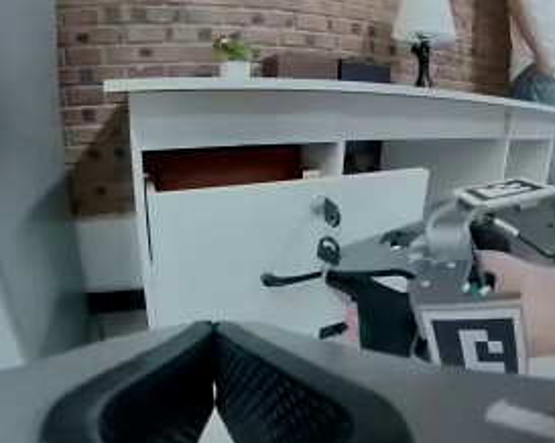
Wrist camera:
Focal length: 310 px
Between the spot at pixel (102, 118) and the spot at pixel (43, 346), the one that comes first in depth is the spot at pixel (43, 346).
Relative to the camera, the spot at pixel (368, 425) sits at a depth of 6.1 centimetres.
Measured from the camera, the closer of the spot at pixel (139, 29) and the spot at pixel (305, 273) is the spot at pixel (305, 273).
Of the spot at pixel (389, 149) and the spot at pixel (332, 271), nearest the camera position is the spot at pixel (332, 271).
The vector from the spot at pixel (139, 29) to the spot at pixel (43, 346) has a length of 83.0 centimetres.
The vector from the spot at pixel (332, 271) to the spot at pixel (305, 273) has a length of 4.5 centimetres.
